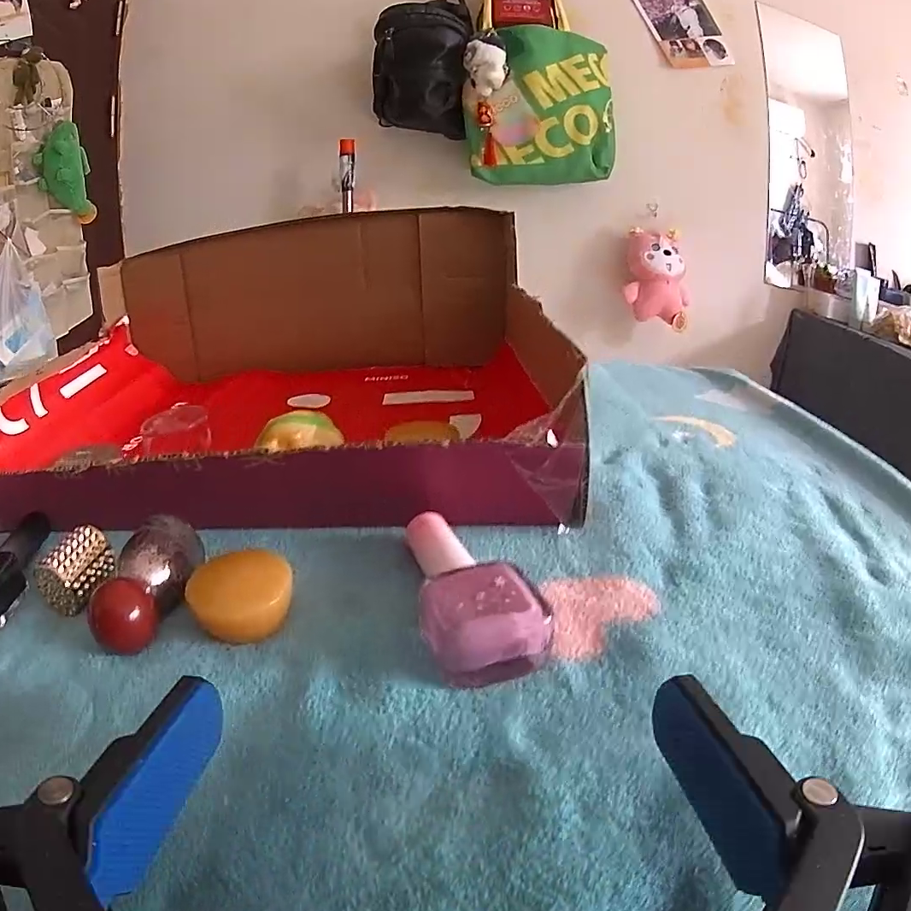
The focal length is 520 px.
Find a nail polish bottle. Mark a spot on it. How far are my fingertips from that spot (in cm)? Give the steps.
Where the fingertips would meet: at (439, 674), depth: about 12.9 cm
Nail polish bottle: at (484, 621), depth: about 14.4 cm
Ahead = object depth - fingertip depth = 14.4 - 12.9 = 1.5 cm
Right of the fingertips: about 1.2 cm
Down from the fingertips: about -1.1 cm
Straight-line distance = sqrt(ahead^2 + right^2 + down^2) = sqrt(1.5^2 + 1.2^2 + (-1.1)^2) = 2.2 cm
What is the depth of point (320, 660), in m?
0.156
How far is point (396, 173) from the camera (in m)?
1.036
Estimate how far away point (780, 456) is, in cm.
28.6
